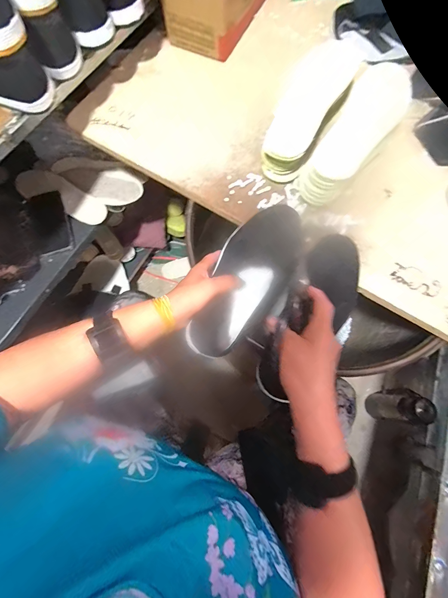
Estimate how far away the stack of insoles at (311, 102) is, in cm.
49.2
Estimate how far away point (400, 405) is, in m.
0.81
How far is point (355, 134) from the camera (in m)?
0.44
